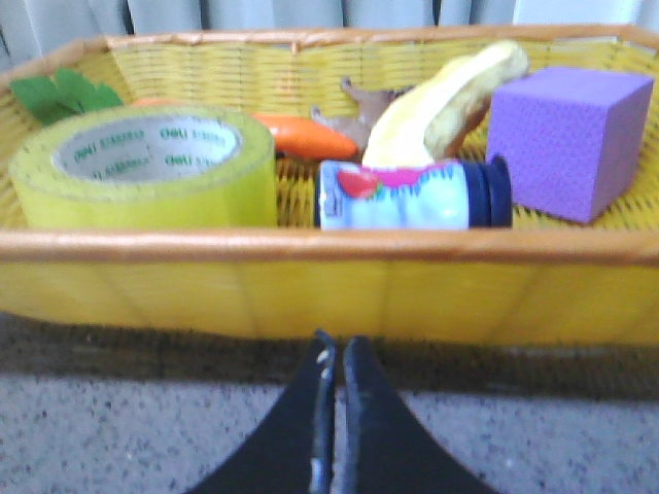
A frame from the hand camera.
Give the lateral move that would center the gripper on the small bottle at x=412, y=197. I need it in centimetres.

3.3 cm right

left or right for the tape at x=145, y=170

Left

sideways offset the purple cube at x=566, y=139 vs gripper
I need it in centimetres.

11.7 cm right

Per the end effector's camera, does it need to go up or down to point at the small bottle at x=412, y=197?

Up

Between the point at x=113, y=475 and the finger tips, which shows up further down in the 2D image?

The point at x=113, y=475

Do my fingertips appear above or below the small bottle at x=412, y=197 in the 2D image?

Below

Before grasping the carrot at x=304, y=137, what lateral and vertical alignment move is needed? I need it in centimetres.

1.5 cm left; 1.9 cm up

